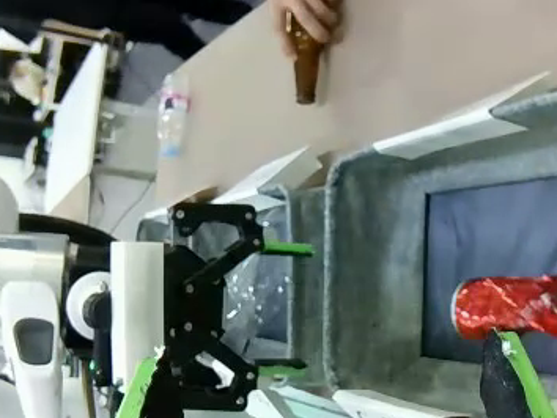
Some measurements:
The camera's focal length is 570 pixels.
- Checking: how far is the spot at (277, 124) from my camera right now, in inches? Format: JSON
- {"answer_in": 33.1}
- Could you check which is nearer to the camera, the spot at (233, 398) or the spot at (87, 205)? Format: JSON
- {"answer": "spot at (233, 398)"}
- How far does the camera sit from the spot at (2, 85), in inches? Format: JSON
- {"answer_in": 215.0}
